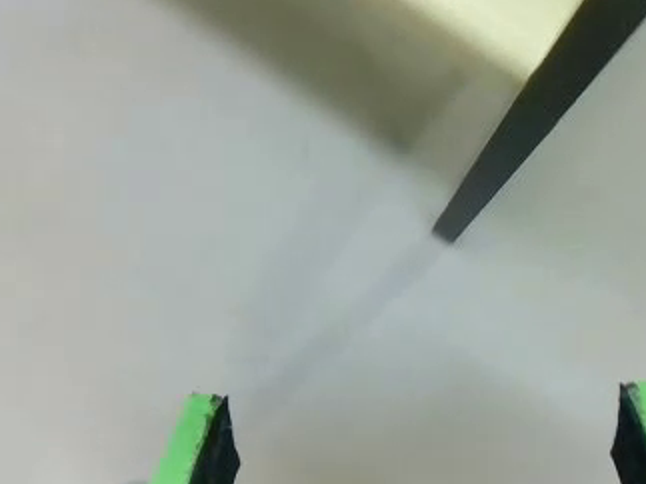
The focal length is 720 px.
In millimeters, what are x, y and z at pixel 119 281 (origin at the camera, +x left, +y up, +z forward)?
(92, -18, 316)

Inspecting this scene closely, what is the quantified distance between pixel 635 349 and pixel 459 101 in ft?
0.461

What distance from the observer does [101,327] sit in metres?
0.314

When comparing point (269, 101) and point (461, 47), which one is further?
point (269, 101)

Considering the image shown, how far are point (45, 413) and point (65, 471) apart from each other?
28 millimetres

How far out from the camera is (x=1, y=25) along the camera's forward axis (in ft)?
1.095

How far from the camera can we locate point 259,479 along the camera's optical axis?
30.4 centimetres

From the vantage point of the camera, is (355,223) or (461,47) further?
(355,223)

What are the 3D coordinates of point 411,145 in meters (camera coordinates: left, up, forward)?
(-0.039, 0.043, 0.320)

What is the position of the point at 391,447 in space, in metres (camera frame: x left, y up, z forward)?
(-0.028, -0.089, 0.304)

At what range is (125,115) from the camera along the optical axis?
12.84 inches

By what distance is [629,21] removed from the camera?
0.356ft

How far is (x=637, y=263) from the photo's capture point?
12.24 inches

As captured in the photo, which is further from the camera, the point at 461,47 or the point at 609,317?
the point at 609,317

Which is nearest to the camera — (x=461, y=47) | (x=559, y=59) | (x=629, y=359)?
(x=559, y=59)

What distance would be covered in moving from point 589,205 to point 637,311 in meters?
0.054

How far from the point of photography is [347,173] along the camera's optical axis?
319 millimetres

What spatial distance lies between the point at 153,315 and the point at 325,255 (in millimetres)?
81

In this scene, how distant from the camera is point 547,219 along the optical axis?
314mm

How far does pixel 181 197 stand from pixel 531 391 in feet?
0.583

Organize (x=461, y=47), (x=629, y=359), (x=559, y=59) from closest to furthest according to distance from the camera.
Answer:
(x=559, y=59)
(x=461, y=47)
(x=629, y=359)

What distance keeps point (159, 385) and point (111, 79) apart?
144 millimetres

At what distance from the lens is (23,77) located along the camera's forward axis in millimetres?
330
